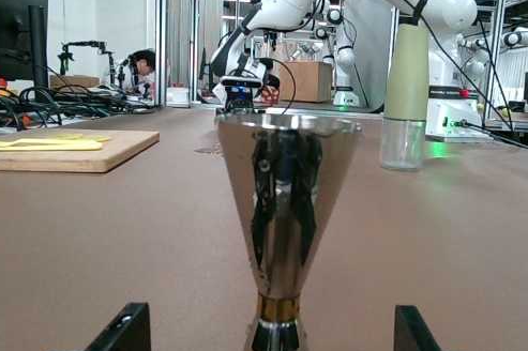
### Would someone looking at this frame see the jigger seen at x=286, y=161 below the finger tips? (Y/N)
N

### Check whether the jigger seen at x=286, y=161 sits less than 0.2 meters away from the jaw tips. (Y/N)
Y

